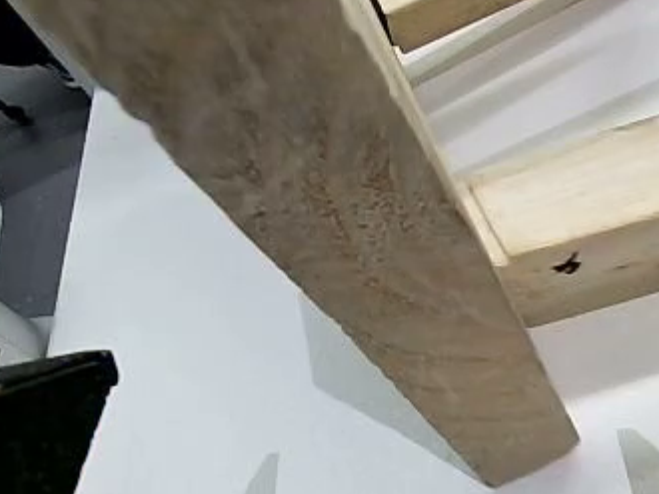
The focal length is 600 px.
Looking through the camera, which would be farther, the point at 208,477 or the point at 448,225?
the point at 208,477

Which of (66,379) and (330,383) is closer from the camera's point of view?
(66,379)

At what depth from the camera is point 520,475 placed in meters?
0.130

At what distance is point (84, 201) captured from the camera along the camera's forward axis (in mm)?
328

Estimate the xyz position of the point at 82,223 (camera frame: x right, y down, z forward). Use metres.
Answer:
(-0.118, -0.010, 0.313)

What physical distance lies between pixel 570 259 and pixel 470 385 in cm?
5.1

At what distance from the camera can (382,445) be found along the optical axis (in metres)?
0.151

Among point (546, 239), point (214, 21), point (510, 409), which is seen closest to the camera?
point (214, 21)

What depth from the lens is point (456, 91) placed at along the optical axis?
25.0 cm

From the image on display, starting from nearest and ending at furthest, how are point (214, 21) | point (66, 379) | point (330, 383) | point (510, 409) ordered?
1. point (214, 21)
2. point (66, 379)
3. point (510, 409)
4. point (330, 383)

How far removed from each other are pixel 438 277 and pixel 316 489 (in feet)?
0.300

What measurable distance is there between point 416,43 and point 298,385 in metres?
0.150

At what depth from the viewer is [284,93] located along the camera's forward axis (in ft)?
0.235

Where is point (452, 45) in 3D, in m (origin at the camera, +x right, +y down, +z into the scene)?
(0.054, -0.087, 0.275)

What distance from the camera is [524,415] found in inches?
4.61

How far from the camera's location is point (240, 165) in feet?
0.249

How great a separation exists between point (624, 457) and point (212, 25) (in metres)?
0.115

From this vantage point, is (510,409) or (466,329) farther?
(510,409)

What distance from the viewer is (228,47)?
6.8cm

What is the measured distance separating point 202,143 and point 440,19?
20.2 cm

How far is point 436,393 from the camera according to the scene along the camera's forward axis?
108 mm

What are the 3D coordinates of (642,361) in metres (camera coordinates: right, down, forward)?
(0.074, 0.026, 0.134)

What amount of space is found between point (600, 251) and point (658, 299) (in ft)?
0.075
